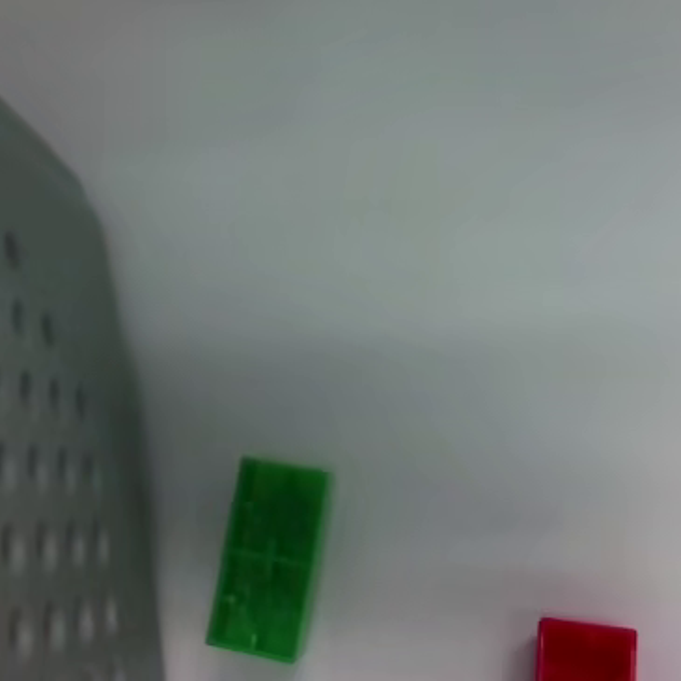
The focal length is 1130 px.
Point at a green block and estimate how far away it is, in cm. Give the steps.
Location: (271, 556)
Edge pixels: (223, 551), (316, 569)
Span in the image = sqrt((316 - 223)^2 + (569 - 551)^2) = 95 px
True span ≈ 1.6 cm
Distance = focal length * true span / span in the image = 1130 * 1.6 / 95 = 19.0 cm
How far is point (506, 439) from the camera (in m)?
0.200
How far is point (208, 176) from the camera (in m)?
0.220
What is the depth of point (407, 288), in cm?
20.9
